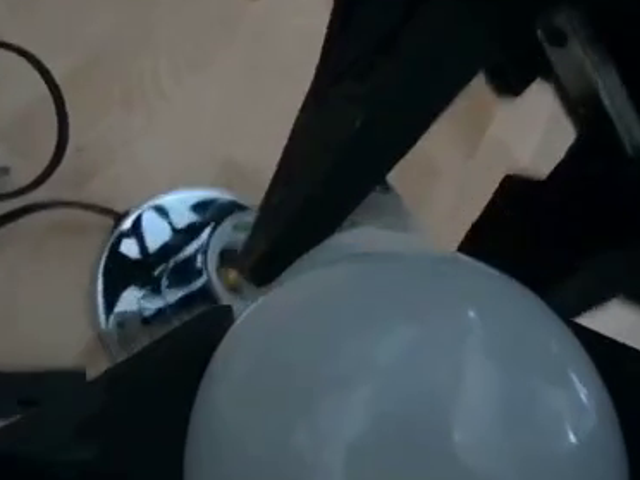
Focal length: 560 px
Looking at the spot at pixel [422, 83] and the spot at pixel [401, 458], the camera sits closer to the spot at pixel [401, 458].
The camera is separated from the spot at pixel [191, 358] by 3.3 in.
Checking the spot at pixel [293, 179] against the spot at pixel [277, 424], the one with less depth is the spot at pixel [277, 424].
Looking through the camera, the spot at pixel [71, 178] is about 10.1 in away.
